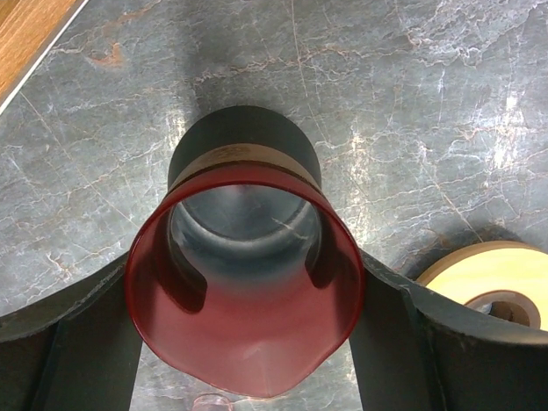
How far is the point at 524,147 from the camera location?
24.5 cm

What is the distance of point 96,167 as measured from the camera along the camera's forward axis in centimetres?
22.7

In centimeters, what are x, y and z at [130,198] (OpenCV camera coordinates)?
(-9.1, -0.4, 23.5)

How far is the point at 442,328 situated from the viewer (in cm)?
7.4

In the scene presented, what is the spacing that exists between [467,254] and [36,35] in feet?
0.905

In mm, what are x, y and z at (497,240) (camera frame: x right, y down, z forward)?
(151, 24, 265)

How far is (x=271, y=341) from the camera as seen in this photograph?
13.5cm

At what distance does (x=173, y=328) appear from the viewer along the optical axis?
0.123m

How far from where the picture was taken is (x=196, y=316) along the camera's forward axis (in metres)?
0.135

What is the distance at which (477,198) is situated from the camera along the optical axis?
254 mm

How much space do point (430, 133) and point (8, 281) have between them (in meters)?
0.294

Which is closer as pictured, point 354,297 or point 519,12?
point 354,297

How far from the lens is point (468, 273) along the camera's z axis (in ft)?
0.792

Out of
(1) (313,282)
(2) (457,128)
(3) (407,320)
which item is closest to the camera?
(3) (407,320)

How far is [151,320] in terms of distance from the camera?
11.6 centimetres

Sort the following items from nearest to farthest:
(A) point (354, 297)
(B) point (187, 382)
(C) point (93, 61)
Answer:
(A) point (354, 297) < (C) point (93, 61) < (B) point (187, 382)

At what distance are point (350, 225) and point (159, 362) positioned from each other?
17.3 centimetres

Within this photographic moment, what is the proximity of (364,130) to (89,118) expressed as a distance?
0.540 ft

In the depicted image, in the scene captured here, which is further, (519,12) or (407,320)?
(519,12)

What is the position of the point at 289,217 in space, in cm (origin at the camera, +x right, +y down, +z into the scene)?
(0.9, 0.8, 24.3)

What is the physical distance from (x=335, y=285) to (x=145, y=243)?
65 millimetres

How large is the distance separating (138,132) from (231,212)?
75mm

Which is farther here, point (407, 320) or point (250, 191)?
point (250, 191)
